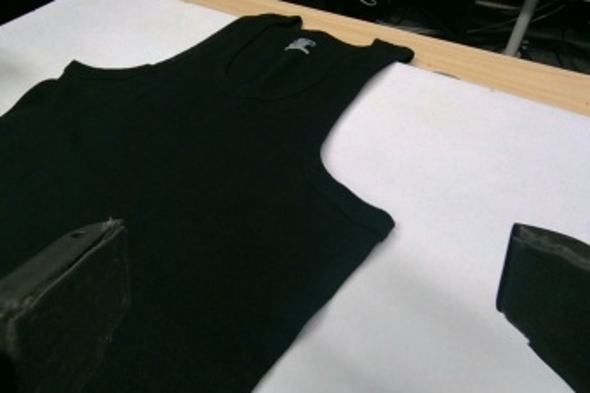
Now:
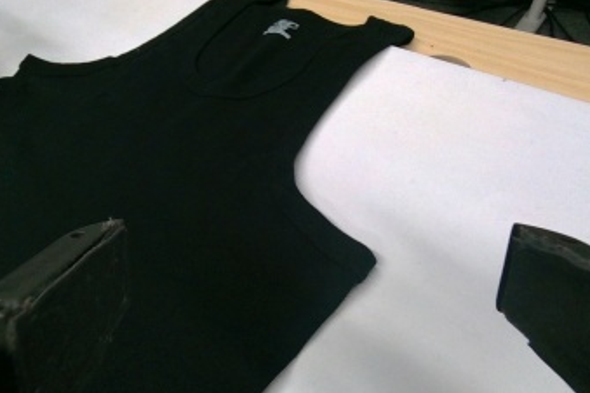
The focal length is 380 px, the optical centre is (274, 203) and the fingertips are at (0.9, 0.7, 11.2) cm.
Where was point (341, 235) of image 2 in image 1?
[364, 205]
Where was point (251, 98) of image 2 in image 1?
[279, 100]
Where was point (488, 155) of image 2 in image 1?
[481, 147]
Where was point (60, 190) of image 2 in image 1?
[111, 171]
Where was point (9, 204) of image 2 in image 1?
[65, 182]
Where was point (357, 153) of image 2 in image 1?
[373, 144]
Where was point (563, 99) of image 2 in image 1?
[539, 105]
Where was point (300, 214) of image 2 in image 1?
[329, 189]
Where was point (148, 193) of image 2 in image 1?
[193, 173]
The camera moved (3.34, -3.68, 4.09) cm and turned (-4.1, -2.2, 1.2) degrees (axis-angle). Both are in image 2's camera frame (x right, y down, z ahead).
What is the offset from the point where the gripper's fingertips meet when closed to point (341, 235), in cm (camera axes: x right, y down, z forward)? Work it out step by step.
Match in image 1: (364, 205)
Lens distortion: small
With the camera's turn undone = (364, 205) rotated by (4.1, 2.2, -1.2) degrees = (380, 176)
Shift in y = 176 - 235 = -59 px
Pixels from centre = 176 - 203 = -27 px
Depth = (focal length × move down - pixels from centre × move ahead) / shift = (380 × (-3.68) - (-27) × 4.09) / (-59) = (-1398.4 - (-110.43)) / (-59) = -1287.97 / (-59) = 21.8 cm
Right of the camera = (x - centre x) × depth / focal length = (341 - 274) × 21.8 / 380 = 3.8 cm
Down from the camera = (y - centre y) × depth / focal length = (235 - 203) × 21.8 / 380 = 1.8 cm
Offset = (right, down, depth) - fingertips = (3.8, 1.8, 21.8) - (0.9, 0.7, 11.2) = (2.9, 1.1, 10.6) cm
If I closed now, would that point be between the fingertips? no
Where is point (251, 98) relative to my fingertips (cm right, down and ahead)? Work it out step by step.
Match in image 1: (279, 100)
Lens distortion: small
With the camera's turn undone = (279, 100) rotated by (4.1, 2.2, -1.2) degrees = (291, 70)
Shift in x = 291 - 251 = 40 px
Pixels from centre = 291 - 274 = 17 px
Depth = (focal length × move right - pixels from centre × move ahead) / shift = (380 × 3.34 - 17 × 4.09) / 40 = (1269.2 - 69.53) / 40 = 1199.67 / 40 = 30.0 cm
Right of the camera = (x - centre x) × depth / focal length = (251 - 274) × 30.0 / 380 = -1.8 cm
Down from the camera = (y - centre y) × depth / focal length = (98 - 203) × 30.0 / 380 = -8.3 cm
Offset = (right, down, depth) - fingertips = (-1.8, -8.3, 30.0) - (0.9, 0.7, 11.2) = (-2.7, -9.0, 18.8) cm
If I closed now, would that point be between the fingertips? no
